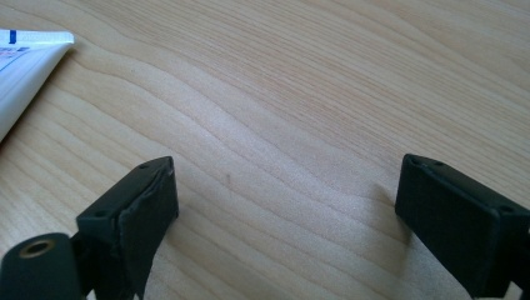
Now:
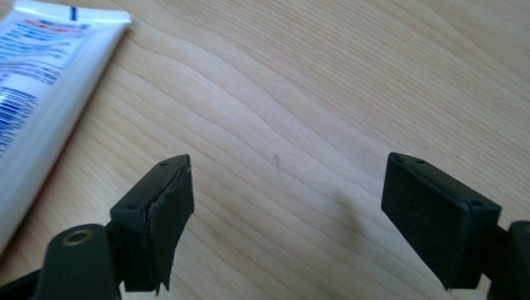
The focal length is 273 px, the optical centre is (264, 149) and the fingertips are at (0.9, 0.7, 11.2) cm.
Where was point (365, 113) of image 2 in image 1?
[330, 122]
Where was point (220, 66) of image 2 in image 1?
[169, 82]
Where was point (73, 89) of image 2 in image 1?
out of view
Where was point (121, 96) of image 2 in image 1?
[56, 119]
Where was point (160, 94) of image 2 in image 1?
[100, 114]
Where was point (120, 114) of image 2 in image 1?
[52, 138]
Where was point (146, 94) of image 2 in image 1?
[85, 115]
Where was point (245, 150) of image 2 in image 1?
[191, 170]
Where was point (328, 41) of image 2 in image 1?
[287, 51]
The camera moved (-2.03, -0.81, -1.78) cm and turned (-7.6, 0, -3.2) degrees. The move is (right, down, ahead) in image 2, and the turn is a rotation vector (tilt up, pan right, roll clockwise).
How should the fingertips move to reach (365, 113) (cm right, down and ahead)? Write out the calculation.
Same point in image 1: (330, 122)
Lens distortion: small
Without the rotation = (330, 122) rotated by (7.6, 0, 3.2) degrees = (334, 89)
Disparity in x = 334 - 365 = -31 px
Pixels from centre = 334 - 264 = 70 px
Depth = (focal length * move right - pixels from centre * move ahead) / disparity = (273 * (-2.03) - 70 * (-1.78)) / (-31) = (-554.19 - (-124.6)) / (-31) = -429.59 / (-31) = 13.9 cm
Right of the camera = (x - centre x) * depth / focal length = (365 - 264) * 13.9 / 273 = 5.1 cm
Down from the camera = (y - centre y) * depth / focal length = (113 - 149) * 13.9 / 273 = -1.8 cm
From the fingertips = (right, down, depth) - fingertips = (5.1, -1.8, 13.9) - (0.9, 0.7, 11.2) = (4.2, -2.5, 2.7) cm
Between the fingers? no
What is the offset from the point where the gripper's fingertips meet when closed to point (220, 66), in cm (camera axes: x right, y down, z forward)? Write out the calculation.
Same point in image 1: (169, 82)
Lens distortion: small
Without the rotation = (169, 82) rotated by (7.6, 0, 3.2) degrees = (170, 37)
Disparity in x = 170 - 220 = -50 px
Pixels from centre = 170 - 264 = -94 px
Depth = (focal length * move right - pixels from centre * move ahead) / disparity = (273 * (-2.03) - (-94) * (-1.78)) / (-50) = (-554.19 - 167.32) / (-50) = -721.51 / (-50) = 14.4 cm
Right of the camera = (x - centre x) * depth / focal length = (220 - 264) * 14.4 / 273 = -2.3 cm
Down from the camera = (y - centre y) * depth / focal length = (66 - 149) * 14.4 / 273 = -4.4 cm
From the fingertips = (right, down, depth) - fingertips = (-2.3, -4.4, 14.4) - (0.9, 0.7, 11.2) = (-3.2, -5.1, 3.2) cm
Between the fingers? no
